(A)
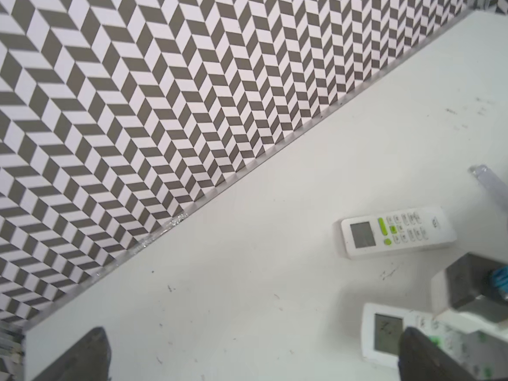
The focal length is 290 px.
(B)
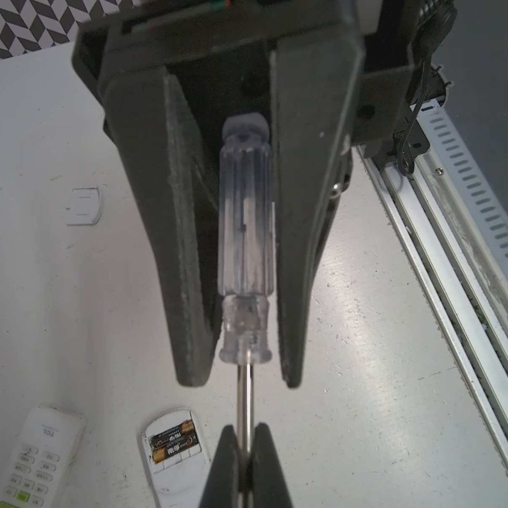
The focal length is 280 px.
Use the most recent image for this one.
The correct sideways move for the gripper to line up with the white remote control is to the left.
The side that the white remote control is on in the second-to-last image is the right.
